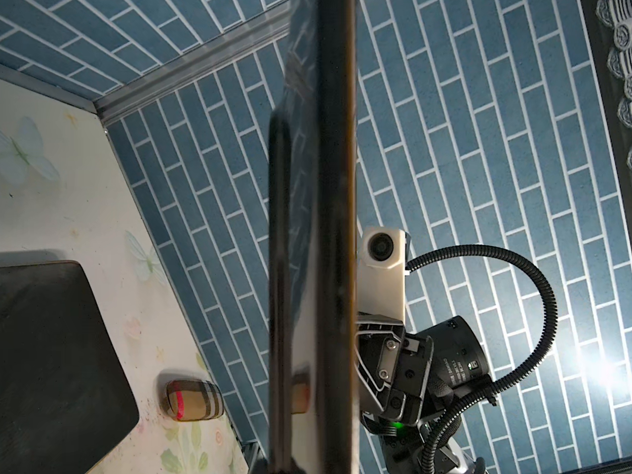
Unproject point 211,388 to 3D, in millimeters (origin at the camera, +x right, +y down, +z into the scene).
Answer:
(-186, 253, 575)

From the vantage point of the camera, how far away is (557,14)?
2.104 feet

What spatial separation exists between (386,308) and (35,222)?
0.405m

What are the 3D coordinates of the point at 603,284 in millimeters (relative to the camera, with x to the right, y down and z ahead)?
(550, 88, 686)

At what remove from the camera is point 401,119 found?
662mm

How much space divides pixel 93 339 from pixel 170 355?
18.0 centimetres

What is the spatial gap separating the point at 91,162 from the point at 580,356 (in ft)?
3.153

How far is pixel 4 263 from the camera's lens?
32.4 centimetres

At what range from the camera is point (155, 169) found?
2.210 ft

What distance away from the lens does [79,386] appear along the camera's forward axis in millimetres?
345

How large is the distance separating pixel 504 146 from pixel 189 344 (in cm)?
68.4

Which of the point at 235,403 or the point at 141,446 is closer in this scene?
the point at 141,446

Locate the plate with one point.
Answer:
(313, 180)

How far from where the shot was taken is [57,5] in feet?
1.353

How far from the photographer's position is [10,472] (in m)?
0.251

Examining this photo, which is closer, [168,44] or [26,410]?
[26,410]

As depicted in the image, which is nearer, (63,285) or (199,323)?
(63,285)

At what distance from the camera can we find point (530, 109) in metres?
0.656
